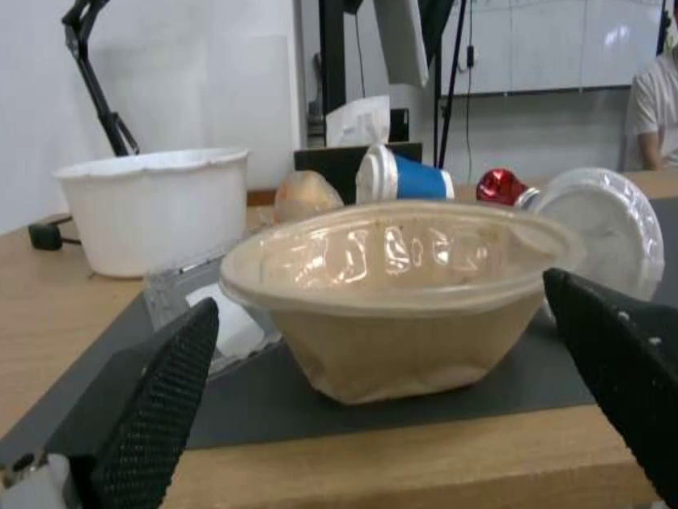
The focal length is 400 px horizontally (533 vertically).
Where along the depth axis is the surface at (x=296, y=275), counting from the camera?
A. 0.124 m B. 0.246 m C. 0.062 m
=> B
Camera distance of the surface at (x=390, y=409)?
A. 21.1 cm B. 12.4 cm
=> A
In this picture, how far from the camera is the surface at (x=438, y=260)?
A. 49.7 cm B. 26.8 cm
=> B
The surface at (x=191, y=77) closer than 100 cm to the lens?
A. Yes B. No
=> A
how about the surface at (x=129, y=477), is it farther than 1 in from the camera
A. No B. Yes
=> B
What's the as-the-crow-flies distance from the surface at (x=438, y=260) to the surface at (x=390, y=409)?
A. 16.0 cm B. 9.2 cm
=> B
